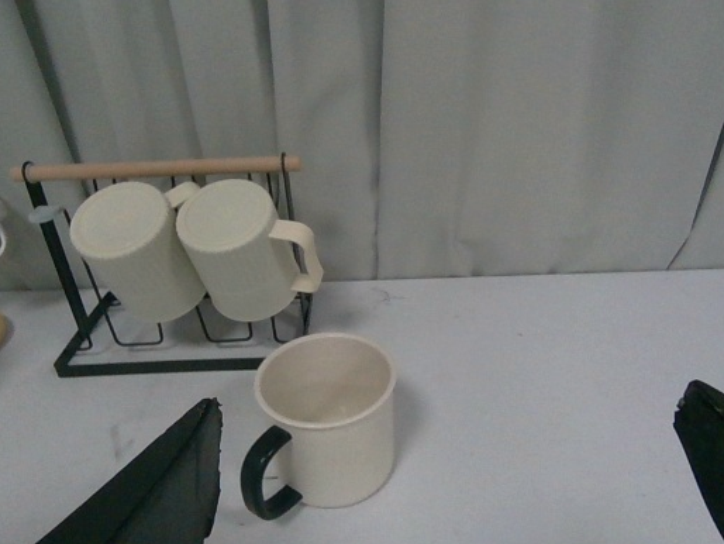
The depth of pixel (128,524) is 7.1 cm.
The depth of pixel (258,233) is 41.6 cm.
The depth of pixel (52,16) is 47.7 cm.
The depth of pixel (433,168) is 54.3 cm.
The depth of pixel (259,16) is 46.4 cm.
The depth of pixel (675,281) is 61.3 cm.
